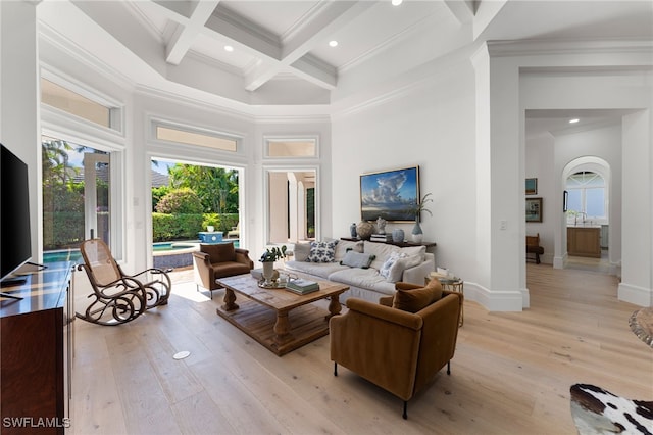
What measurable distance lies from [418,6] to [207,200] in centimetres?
998

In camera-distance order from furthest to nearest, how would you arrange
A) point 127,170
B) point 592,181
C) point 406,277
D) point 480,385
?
point 592,181
point 127,170
point 406,277
point 480,385

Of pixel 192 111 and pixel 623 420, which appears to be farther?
pixel 192 111

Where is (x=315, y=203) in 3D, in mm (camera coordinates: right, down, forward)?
(-249, -320, 6164)

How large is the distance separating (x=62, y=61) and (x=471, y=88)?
550cm

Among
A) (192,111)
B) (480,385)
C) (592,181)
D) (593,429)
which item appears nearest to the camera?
(593,429)

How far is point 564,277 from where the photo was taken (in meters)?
5.24

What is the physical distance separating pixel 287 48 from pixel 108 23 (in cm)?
222

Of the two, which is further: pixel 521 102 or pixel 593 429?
pixel 521 102

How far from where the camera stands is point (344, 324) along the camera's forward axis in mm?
2078

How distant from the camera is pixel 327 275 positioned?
4148mm

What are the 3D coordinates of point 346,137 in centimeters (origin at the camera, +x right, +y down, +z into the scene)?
(44, -176, 583)

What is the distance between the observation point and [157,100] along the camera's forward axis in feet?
15.7

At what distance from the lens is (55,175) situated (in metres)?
3.49

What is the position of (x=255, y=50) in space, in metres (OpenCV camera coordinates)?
(-1.05, -2.46, 3.92)

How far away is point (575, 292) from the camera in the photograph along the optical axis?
426cm

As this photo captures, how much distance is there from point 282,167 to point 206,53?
97.7 inches

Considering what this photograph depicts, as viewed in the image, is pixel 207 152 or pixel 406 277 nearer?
pixel 406 277

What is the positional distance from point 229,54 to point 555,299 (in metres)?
6.55

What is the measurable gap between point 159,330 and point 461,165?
4.65 meters

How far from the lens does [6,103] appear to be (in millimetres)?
2279

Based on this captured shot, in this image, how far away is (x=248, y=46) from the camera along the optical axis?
12.6 feet

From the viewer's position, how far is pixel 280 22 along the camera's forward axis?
147 inches
